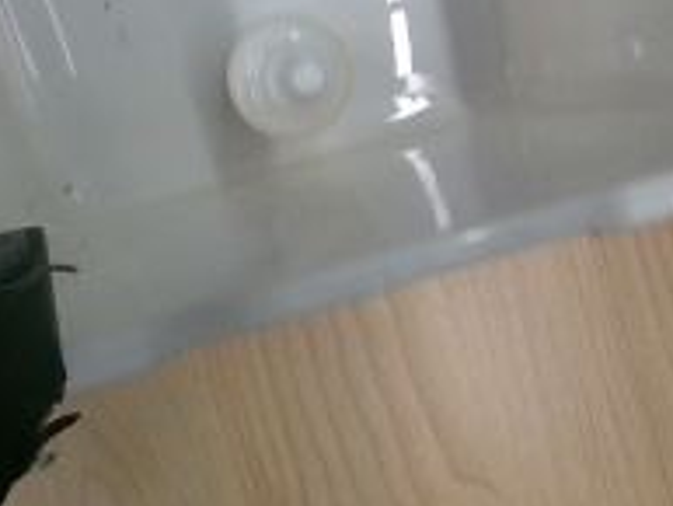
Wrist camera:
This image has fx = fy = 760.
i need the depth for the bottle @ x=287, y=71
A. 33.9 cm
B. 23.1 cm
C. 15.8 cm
B
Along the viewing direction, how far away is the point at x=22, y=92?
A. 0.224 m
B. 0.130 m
A
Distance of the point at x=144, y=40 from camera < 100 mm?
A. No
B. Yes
A
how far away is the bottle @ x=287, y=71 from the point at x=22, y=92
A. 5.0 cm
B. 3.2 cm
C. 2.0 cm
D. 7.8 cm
D
